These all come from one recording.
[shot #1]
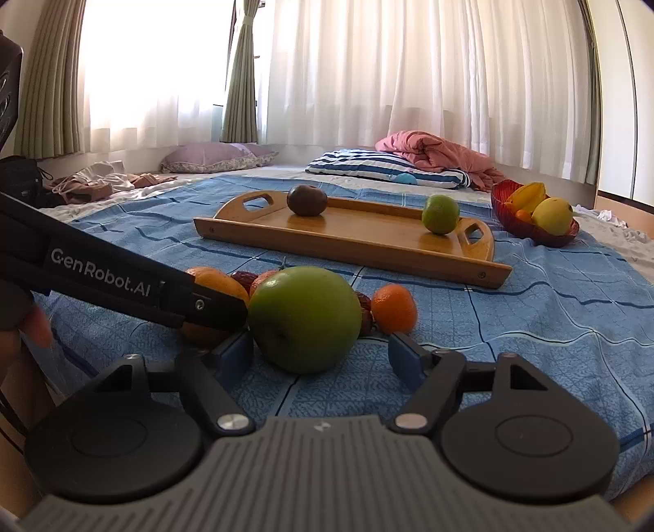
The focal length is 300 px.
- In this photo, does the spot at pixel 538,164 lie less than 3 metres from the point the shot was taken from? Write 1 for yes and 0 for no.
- 1
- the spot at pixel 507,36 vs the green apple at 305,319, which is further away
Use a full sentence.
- Depth comparison of the spot at pixel 507,36 and the green apple at 305,319: the farther is the spot at pixel 507,36.
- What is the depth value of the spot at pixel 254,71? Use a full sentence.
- Looking through the camera, the spot at pixel 254,71 is about 1.68 metres away.
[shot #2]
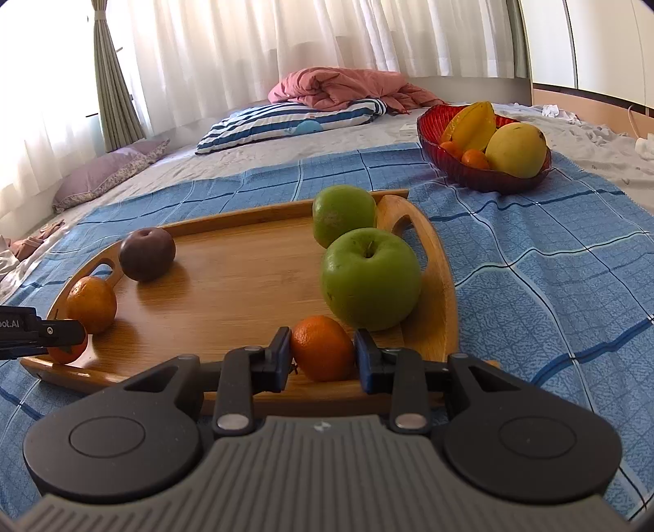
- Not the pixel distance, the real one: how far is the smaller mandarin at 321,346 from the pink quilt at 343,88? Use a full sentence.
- The estimated distance from the pink quilt at 343,88 to the smaller mandarin at 321,346 is 1.05 metres.
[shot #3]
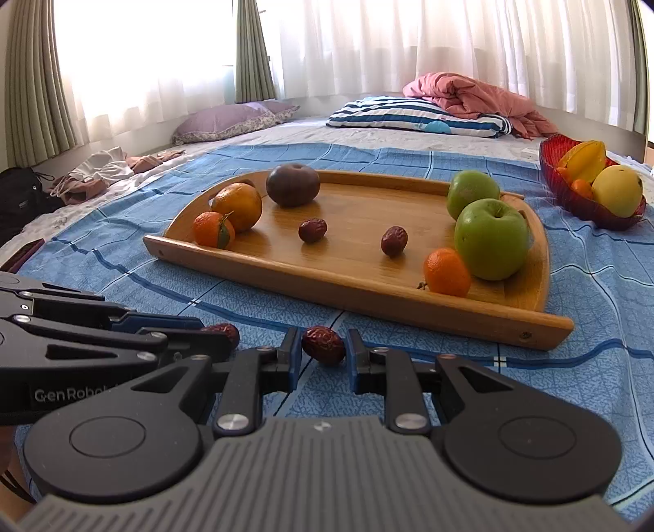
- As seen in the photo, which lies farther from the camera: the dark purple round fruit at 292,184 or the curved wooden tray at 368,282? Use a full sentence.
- Of the dark purple round fruit at 292,184 and the curved wooden tray at 368,282, the camera is farther from the dark purple round fruit.
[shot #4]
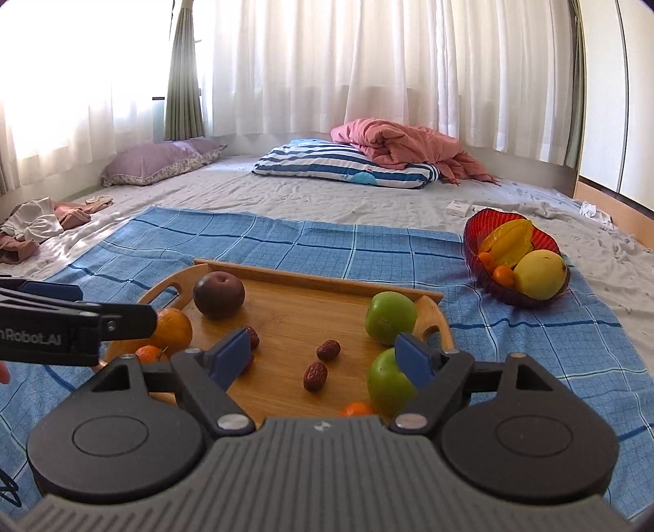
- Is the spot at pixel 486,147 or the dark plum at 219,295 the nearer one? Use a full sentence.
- Weighing the spot at pixel 486,147 against the dark plum at 219,295 for camera distance, the nearer is the dark plum at 219,295.
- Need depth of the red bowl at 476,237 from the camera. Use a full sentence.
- The red bowl at 476,237 has a depth from the camera of 0.50 metres.
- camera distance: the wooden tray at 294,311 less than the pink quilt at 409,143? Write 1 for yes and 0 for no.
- 1
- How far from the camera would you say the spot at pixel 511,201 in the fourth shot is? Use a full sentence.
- The picture puts the spot at pixel 511,201 in the fourth shot at a depth of 0.98 metres.
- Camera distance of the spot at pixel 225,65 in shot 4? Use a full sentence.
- The spot at pixel 225,65 in shot 4 sits 1.48 metres from the camera.
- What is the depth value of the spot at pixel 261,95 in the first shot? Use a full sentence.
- Relative to the camera, the spot at pixel 261,95 in the first shot sits at a depth of 1.81 metres.
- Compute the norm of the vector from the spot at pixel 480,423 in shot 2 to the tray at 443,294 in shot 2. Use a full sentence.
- The real-world distance between the spot at pixel 480,423 in shot 2 and the tray at 443,294 in shot 2 is approximately 0.12 metres.
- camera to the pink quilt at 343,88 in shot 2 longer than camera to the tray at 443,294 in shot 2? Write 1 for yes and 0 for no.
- 1
